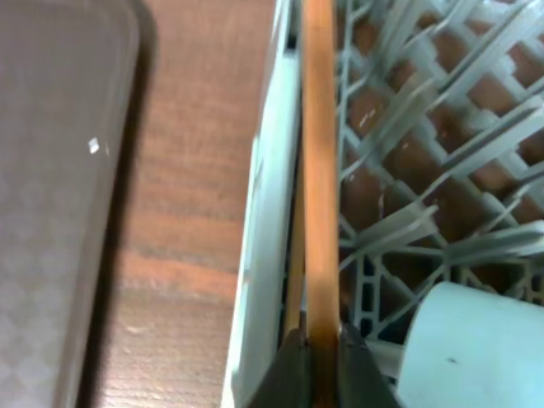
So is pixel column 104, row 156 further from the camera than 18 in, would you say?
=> No
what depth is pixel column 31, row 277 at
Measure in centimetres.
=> 22 cm
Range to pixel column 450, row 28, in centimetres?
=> 26 cm
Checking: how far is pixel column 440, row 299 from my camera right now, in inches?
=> 6 in
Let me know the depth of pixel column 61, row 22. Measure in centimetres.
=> 25 cm
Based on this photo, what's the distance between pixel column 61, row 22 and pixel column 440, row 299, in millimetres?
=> 253 mm
